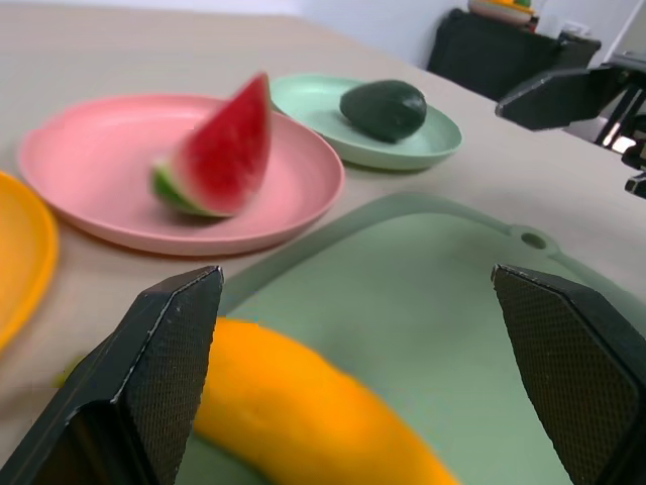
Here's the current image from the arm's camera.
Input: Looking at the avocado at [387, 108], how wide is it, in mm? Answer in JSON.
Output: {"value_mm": 57}
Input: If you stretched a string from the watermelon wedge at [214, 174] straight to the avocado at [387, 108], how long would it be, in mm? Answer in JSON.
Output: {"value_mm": 212}
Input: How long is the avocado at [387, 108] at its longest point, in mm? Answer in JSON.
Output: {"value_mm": 84}
